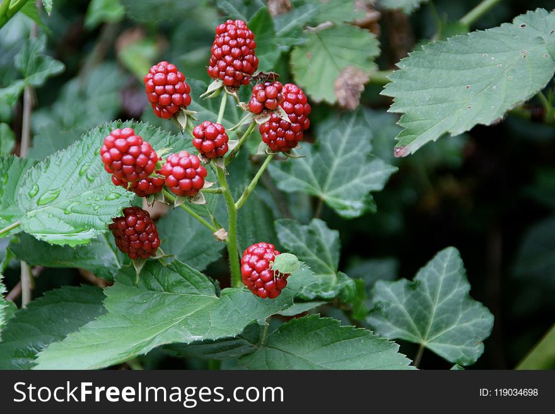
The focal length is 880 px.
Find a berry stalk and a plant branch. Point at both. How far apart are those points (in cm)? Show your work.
Berry stalk: pixel (253, 182), depth ≈ 23.0 cm
Plant branch: pixel (231, 230), depth ≈ 23.0 cm
Gap across the image ≈ 1.4 cm
Depth gap = 23.0 - 23.0 = 0.0 cm
Total distance = √(gap across the image² + depth gap²) = √(1.4² + 0.0²) = 1.4 cm
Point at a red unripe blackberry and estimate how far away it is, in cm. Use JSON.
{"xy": [233, 53], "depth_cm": 22.5}
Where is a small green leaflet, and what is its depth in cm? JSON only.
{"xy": [163, 315], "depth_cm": 22.0}
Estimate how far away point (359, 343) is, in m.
0.228
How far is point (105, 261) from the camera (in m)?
0.255
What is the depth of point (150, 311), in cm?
22.2
